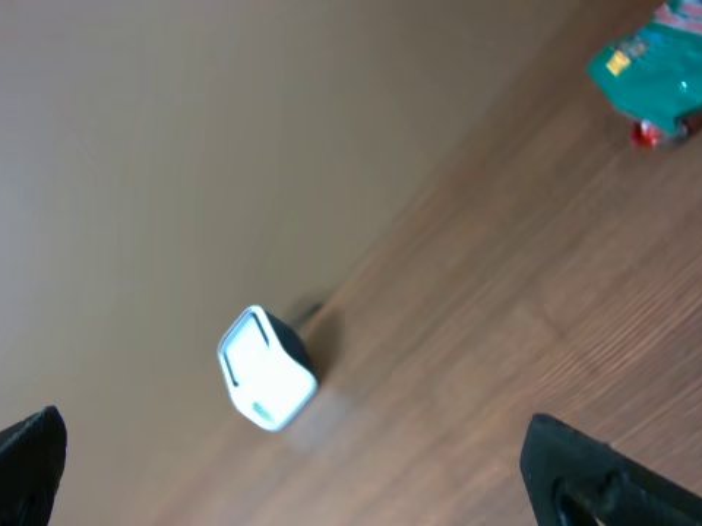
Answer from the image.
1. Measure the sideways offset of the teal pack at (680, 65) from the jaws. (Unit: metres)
Estimate: 0.236 m to the right.
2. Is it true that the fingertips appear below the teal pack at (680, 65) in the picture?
Yes.
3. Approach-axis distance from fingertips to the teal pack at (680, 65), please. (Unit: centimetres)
Still 24.2 cm.
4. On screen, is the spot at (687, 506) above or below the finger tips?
In the photo, the spot at (687, 506) is below the finger tips.
